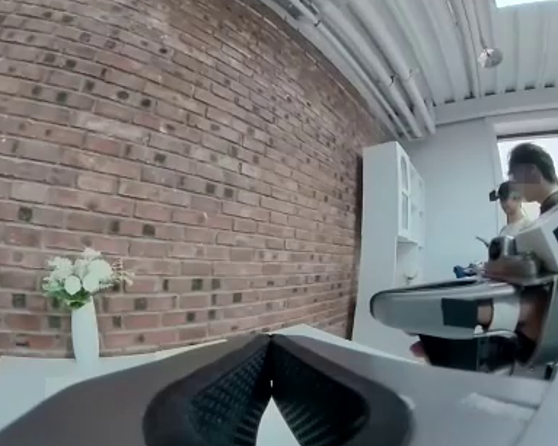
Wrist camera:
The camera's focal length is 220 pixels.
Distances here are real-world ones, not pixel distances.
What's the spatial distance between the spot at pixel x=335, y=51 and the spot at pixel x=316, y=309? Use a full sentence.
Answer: The straight-line distance between the spot at pixel x=335, y=51 and the spot at pixel x=316, y=309 is 5.9 feet.
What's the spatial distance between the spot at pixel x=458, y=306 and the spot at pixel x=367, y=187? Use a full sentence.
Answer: The straight-line distance between the spot at pixel x=458, y=306 and the spot at pixel x=367, y=187 is 5.0 feet.
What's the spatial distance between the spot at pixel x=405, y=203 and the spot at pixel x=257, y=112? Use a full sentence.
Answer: The straight-line distance between the spot at pixel x=405, y=203 and the spot at pixel x=257, y=112 is 4.0 feet.
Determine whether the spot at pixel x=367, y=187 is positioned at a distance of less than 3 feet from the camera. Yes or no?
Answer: No.
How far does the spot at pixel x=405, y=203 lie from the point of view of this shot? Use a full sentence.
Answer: The spot at pixel x=405, y=203 has a depth from the camera of 4.9 feet.
